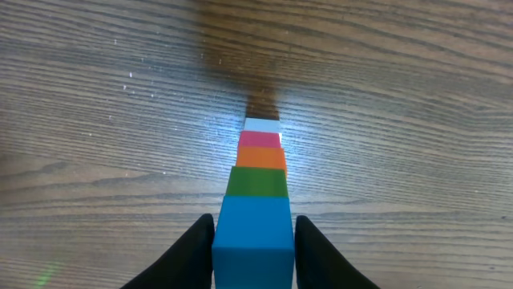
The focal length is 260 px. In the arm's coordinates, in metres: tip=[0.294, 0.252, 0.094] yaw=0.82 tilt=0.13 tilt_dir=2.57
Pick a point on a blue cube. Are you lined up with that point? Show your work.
Blue cube: pixel (254, 242)
Where the gripper would land: (256, 228)
Offset right in the picture ~ 0.000 m
Offset up in the picture ~ 0.011 m (measured in the arm's xy plane; from this camera angle, the point appears below the landing spot)
Picture right, in the arm's axes = (cos(yaw), sin(yaw)) = (cos(0.82), sin(0.82)) = (0.682, 0.731)
Picture up, in the arm's axes = (-sin(yaw), cos(yaw)) = (-0.731, 0.682)
Move = offset right * picture right + offset up * picture up = 0.000 * (0.682, 0.731) + 0.011 * (-0.731, 0.682) = (-0.008, 0.008) m
Goal = tip + move = (0.294, 0.252) + (-0.008, 0.008) = (0.286, 0.260) m
Distance to move = sqrt((-0.008)**2 + 0.008**2) = 0.011 m
Lined up (within 0.02 m)? 0.011 < 0.02, so yes
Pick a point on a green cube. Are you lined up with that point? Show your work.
Green cube: pixel (256, 182)
Where the gripper would land: (256, 228)
Offset right in the picture ~ -0.001 m
Offset up in the picture ~ 0.014 m
Picture right, in the arm's axes = (cos(yaw), sin(yaw)) = (cos(0.82), sin(0.82)) = (0.682, 0.731)
Picture up, in the arm's axes = (-sin(yaw), cos(yaw)) = (-0.731, 0.682)
Move = offset right * picture right + offset up * picture up = -0.001 * (0.682, 0.731) + 0.014 * (-0.731, 0.682) = (-0.011, 0.009) m
Goal = tip + move = (0.294, 0.252) + (-0.011, 0.009) = (0.283, 0.261) m
Distance to move = sqrt((-0.011)**2 + 0.009**2) = 0.014 m
Lined up (within 0.02 m)? 0.014 < 0.02, so yes
